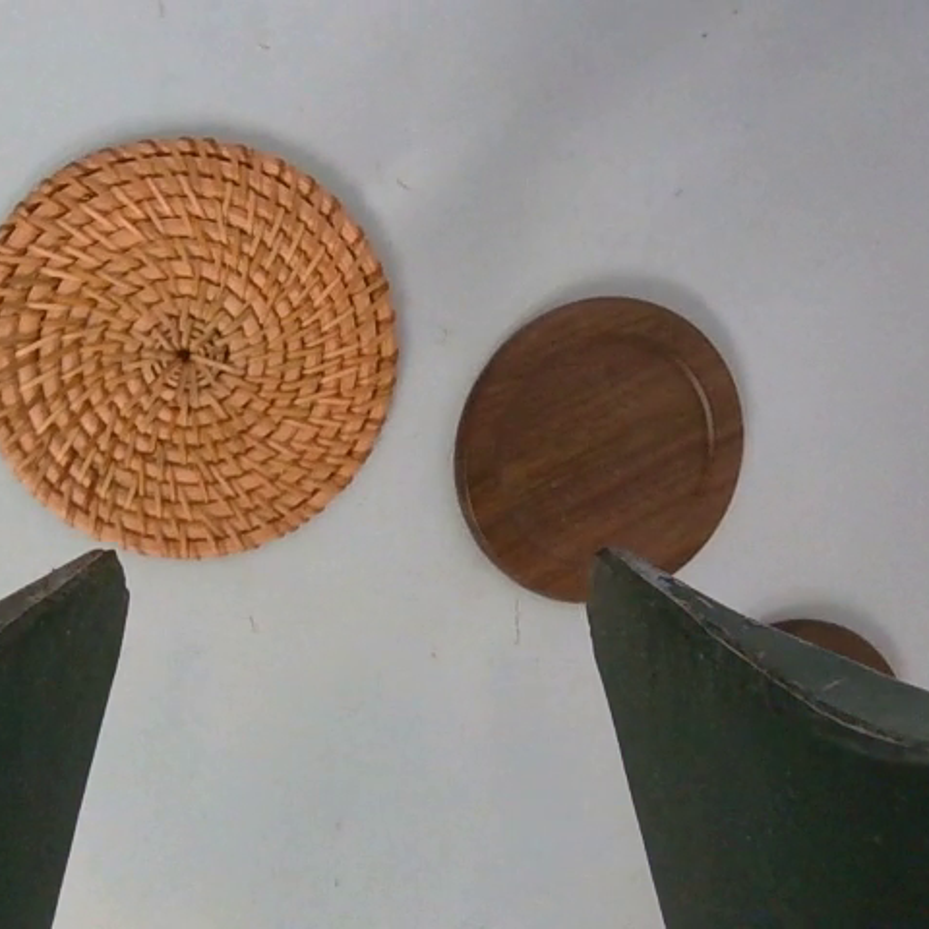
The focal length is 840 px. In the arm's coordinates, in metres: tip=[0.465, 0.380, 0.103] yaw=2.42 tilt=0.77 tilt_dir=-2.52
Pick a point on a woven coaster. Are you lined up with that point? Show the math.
Woven coaster: pixel (188, 320)
Going straight down, the gripper lands at: (294, 490)
Error right in the picture ≈ -0.028 m
Error up in the picture ≈ 0.045 m
Picture right, in the arm's axes = (cos(yaw), sin(yaw)) = (cos(2.42), sin(2.42)) = (-0.751, 0.661)
Picture up, in the arm's axes = (-sin(yaw), cos(yaw)) = (-0.661, -0.751)
Move = error right * picture right + error up * picture up = -0.028 * (-0.751, 0.661) + 0.045 * (-0.661, -0.751) = (-0.009, -0.052) m
Goal = tip + move = (0.465, 0.380) + (-0.009, -0.052) = (0.456, 0.328) m
Distance to move = sqrt((-0.009)^2 + (-0.052)^2) = 0.053 m
Lined up (within 0.02 m)? 0.053 >= 0.02, so no
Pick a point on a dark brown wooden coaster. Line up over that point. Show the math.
Dark brown wooden coaster: pixel (599, 449)
Going straight down, the gripper lands at: (294, 490)
Error right in the picture ≈ 0.088 m
Error up in the picture ≈ 0.009 m
Picture right, in the arm's axes = (cos(yaw), sin(yaw)) = (cos(2.42), sin(2.42)) = (-0.751, 0.661)
Picture up, in the arm's axes = (-sin(yaw), cos(yaw)) = (-0.661, -0.751)
Move = error right * picture right + error up * picture up = 0.088 * (-0.751, 0.661) + 0.009 * (-0.661, -0.751) = (-0.072, 0.051) m
Goal = tip + move = (0.465, 0.380) + (-0.072, 0.051) = (0.393, 0.431) m
Distance to move = sqrt((-0.072)^2 + 0.051^2) = 0.088 m
Already lined up (within 0.02 m)? 0.088 >= 0.02, so no
